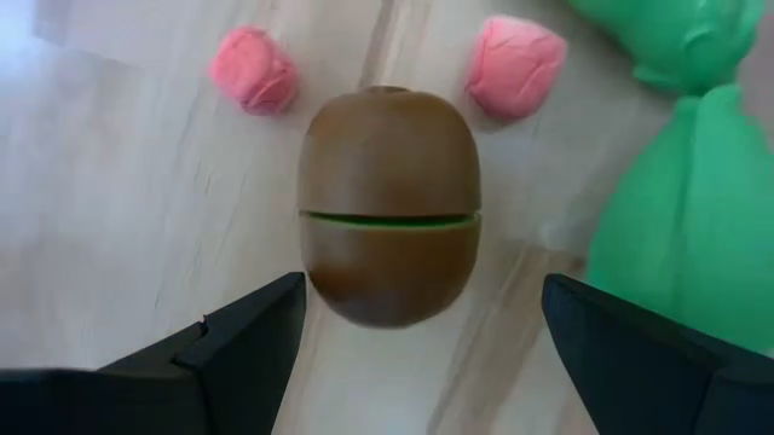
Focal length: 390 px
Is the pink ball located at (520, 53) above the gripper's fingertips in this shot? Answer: yes
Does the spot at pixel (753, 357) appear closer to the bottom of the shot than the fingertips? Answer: yes
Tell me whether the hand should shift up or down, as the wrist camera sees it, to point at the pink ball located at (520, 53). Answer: up
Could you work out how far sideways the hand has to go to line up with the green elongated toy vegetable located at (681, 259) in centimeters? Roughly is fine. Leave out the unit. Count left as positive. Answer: -7
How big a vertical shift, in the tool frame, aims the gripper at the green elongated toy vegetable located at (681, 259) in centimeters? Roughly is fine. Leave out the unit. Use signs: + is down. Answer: -1
